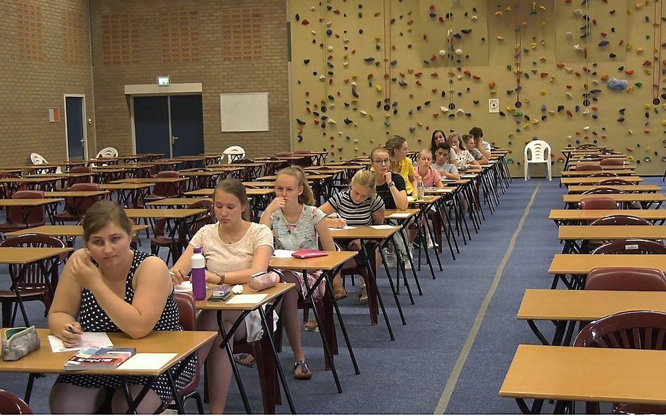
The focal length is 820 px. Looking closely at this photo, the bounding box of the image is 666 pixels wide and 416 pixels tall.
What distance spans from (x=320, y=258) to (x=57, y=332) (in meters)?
1.88

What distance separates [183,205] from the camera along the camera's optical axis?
28.4ft

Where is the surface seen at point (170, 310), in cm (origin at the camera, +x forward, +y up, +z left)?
(315, -39, 62)

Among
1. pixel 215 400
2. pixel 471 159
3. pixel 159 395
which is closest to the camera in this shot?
pixel 159 395

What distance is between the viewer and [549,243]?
916 cm

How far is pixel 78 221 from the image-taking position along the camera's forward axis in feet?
30.9

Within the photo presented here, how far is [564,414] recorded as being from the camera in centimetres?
265

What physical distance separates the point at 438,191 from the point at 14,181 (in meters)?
5.88

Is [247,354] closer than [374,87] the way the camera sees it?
Yes

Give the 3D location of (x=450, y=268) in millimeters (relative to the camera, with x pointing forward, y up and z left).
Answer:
(7902, -584, -1128)

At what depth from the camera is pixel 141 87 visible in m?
19.5

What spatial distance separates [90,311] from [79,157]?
1650 centimetres

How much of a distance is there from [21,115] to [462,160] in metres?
9.42

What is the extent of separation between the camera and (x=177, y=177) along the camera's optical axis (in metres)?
11.1

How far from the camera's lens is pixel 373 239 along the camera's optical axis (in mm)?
5605

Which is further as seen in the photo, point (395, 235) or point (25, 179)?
point (25, 179)

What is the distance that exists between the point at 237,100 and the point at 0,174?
7.41 meters

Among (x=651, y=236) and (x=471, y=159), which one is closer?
(x=651, y=236)

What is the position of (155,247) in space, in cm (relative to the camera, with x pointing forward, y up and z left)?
(780, -38, 169)

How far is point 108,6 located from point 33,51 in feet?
10.4

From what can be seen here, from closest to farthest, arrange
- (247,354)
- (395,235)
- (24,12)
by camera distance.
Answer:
(247,354) < (395,235) < (24,12)

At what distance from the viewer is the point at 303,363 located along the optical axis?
4.59m

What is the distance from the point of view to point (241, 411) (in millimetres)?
4078
